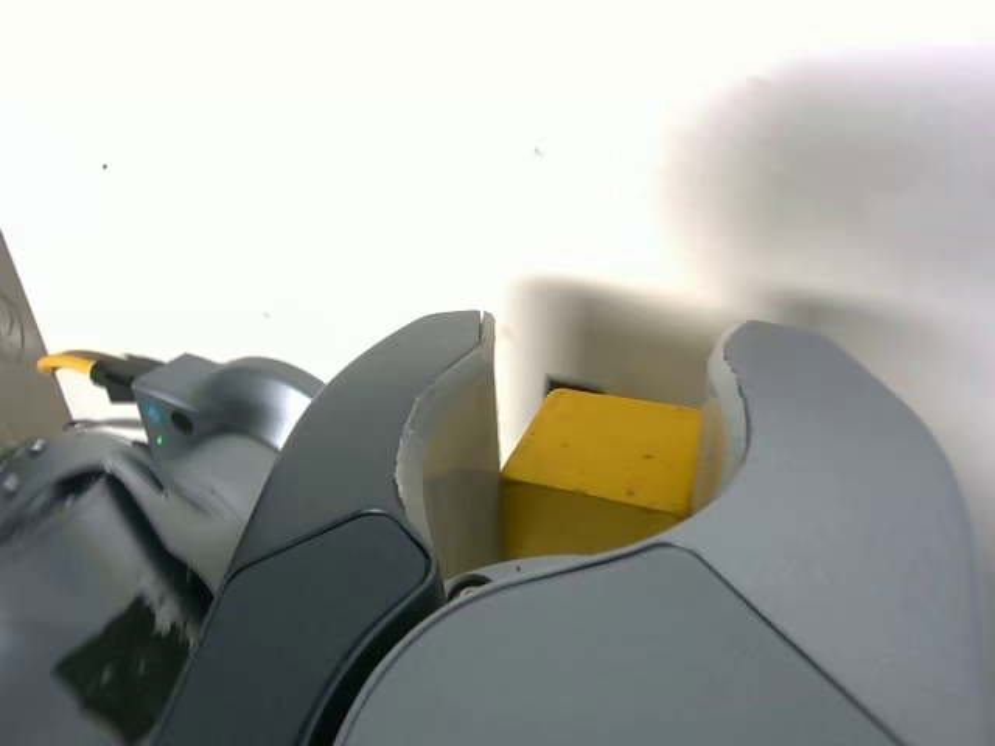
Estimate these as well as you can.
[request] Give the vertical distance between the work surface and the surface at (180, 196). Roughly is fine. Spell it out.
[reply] zero centimetres
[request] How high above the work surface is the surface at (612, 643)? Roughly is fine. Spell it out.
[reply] thirteen centimetres
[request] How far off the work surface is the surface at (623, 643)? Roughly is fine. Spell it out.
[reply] thirteen centimetres
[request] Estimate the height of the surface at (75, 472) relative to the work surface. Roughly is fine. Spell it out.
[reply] eight centimetres
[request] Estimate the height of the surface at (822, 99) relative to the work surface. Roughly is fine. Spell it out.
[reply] zero centimetres
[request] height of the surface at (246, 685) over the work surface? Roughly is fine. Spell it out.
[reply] fifteen centimetres
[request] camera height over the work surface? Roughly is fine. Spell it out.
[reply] seventeen centimetres
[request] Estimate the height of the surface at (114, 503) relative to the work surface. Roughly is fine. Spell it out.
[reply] eight centimetres
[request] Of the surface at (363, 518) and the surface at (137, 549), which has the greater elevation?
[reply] the surface at (363, 518)
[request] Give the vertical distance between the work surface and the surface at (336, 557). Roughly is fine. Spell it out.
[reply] thirteen centimetres
